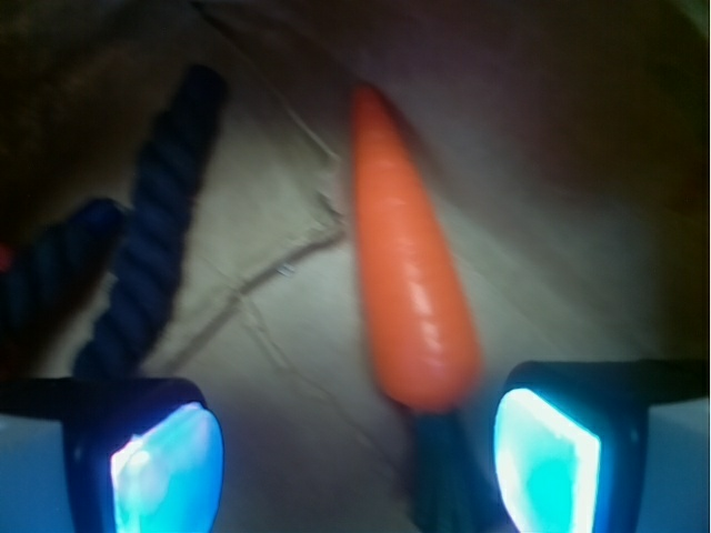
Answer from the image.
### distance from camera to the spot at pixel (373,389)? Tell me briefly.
11.2cm from the camera.

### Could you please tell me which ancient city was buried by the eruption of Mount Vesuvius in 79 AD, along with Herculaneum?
Pompeii

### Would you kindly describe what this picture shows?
A gripper with glowing blue-lit fingertips is over a shiny orange carrot-shaped object with a dark green top, with dark twisted rope-like pieces to the left, all on a creased, dimly lit surface.

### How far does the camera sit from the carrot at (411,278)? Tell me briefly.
9.5cm.

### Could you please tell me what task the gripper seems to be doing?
The gripper seems to be reaching down to pick up a carrot-shaped object.

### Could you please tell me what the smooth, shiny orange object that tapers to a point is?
It looks like a carrot, probably a toy one.

